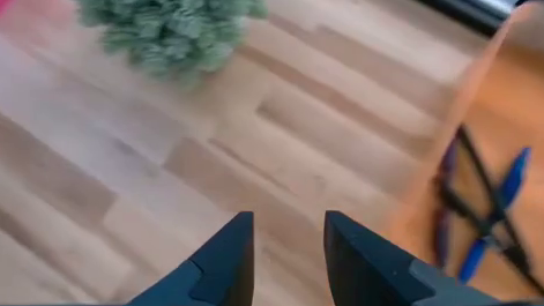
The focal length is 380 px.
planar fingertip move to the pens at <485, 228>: 17.7 centimeters to the right; 10.4 centimeters down
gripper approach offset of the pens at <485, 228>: 17.6 centimeters
